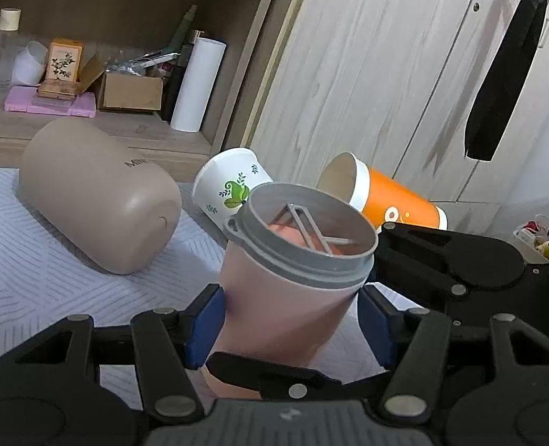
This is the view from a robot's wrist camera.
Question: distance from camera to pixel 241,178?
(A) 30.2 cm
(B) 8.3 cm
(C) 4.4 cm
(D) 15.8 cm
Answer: (A)

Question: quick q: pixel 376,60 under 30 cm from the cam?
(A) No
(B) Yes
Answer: (A)

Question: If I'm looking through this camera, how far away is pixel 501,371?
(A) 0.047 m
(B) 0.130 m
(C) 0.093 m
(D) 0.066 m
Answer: (D)

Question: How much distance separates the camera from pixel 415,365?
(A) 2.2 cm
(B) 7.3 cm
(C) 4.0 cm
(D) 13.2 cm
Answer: (B)

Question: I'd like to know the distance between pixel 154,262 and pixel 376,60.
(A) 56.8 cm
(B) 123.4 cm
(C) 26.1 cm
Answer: (A)

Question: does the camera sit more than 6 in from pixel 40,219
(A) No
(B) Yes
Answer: (B)

